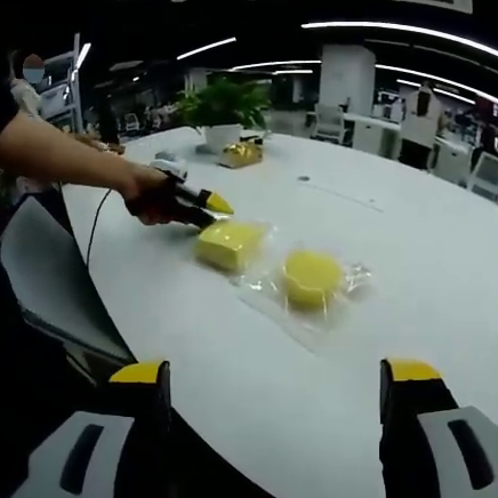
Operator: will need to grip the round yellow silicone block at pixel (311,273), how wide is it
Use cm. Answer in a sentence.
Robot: The width across the round yellow silicone block at pixel (311,273) works out to 7.1 cm.
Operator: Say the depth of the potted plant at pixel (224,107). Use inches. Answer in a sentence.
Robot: The estimated depth of the potted plant at pixel (224,107) from the camera is 29.6 in.
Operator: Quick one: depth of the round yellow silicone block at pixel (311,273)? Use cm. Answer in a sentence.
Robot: The depth of the round yellow silicone block at pixel (311,273) is 30.7 cm.
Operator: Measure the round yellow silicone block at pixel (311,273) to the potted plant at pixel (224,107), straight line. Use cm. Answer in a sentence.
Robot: As the crow flies, the round yellow silicone block at pixel (311,273) to the potted plant at pixel (224,107) is 76.2 cm.
